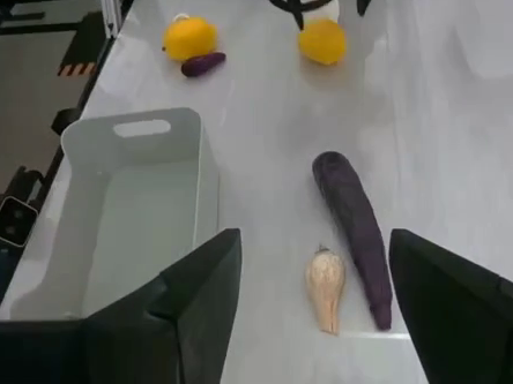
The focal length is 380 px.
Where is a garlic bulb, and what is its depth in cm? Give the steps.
Pixel: (325, 286)
Edge pixels: (319, 323), (329, 249)
Size in the image = sqrt((329 - 319)**2 + (323 - 249)**2) = 75 px
Real size ~ 6.2 cm
Distance from the camera = focal length * real size / size in the image = 380 * 6.2 / 75 = 31.4 cm
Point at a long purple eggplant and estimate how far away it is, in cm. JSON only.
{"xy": [356, 241], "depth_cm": 32.2}
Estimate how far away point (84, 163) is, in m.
0.376
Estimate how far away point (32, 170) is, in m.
0.433
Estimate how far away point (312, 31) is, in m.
0.445
